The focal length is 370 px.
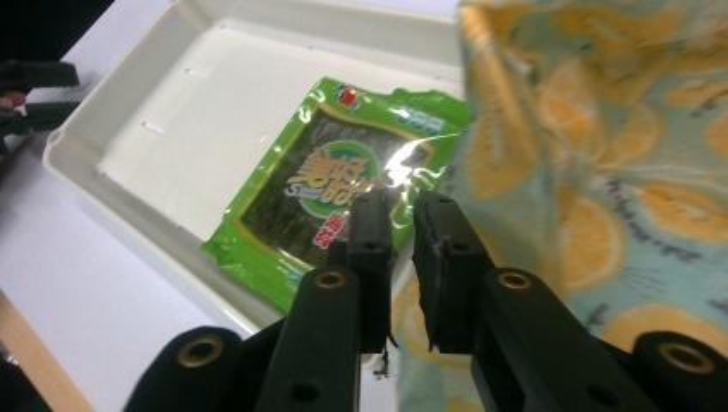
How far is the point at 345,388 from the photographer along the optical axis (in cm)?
4.9

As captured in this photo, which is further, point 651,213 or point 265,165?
point 265,165

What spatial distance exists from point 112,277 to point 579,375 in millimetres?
309

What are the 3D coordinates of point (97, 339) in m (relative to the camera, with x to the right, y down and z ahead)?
(-0.182, 0.091, 0.253)

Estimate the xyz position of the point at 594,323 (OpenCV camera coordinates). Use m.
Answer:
(0.102, 0.052, 0.164)

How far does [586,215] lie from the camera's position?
18.4cm

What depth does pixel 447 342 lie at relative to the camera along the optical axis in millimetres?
83

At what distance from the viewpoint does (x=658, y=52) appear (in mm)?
182

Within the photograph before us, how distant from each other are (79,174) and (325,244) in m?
0.238

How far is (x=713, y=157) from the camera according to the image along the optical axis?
17.1cm

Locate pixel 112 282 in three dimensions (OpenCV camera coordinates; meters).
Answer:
(-0.183, 0.056, 0.270)

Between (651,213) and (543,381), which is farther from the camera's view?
(651,213)

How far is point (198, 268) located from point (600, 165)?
245 mm

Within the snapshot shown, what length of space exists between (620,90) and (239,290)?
242 mm

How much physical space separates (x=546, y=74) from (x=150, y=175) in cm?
29.3

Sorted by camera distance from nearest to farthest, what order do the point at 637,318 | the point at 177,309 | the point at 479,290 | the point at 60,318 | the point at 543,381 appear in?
the point at 543,381
the point at 479,290
the point at 637,318
the point at 177,309
the point at 60,318

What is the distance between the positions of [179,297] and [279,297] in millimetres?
78

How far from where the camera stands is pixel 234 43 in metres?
0.345

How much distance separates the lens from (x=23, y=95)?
360mm

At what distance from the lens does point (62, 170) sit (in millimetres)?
293

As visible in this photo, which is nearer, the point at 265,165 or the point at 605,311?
the point at 605,311

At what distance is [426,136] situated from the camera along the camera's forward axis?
22.8 cm

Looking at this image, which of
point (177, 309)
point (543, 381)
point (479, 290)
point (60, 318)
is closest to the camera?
point (543, 381)
